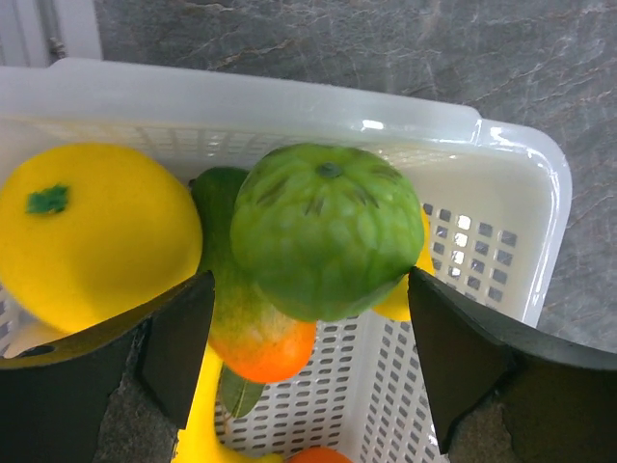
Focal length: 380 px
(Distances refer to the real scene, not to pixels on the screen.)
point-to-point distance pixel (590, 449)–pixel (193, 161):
0.200 m.
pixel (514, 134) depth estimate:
0.151 m.
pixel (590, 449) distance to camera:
0.056 m.
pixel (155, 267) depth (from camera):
0.150 m.
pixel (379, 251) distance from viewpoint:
0.133 m.
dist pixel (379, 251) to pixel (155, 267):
0.088 m.
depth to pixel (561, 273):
0.339 m.
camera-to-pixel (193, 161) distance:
0.208 m.
